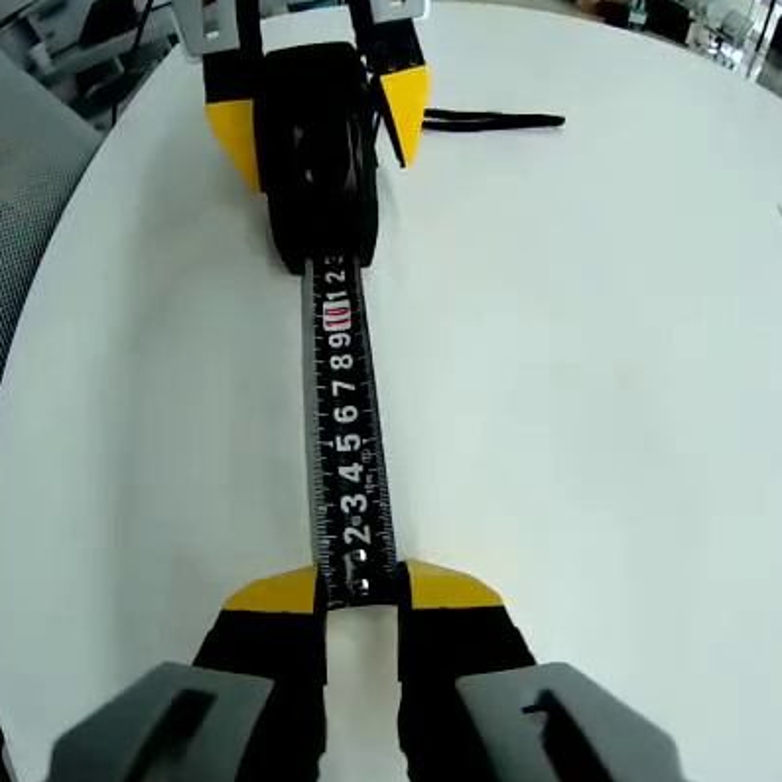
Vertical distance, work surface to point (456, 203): 0.0 cm
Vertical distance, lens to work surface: 13.9 cm
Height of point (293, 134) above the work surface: 6.2 cm
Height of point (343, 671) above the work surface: 0.0 cm
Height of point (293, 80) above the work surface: 7.4 cm
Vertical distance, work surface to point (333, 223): 2.9 cm
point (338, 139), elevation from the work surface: 5.9 cm
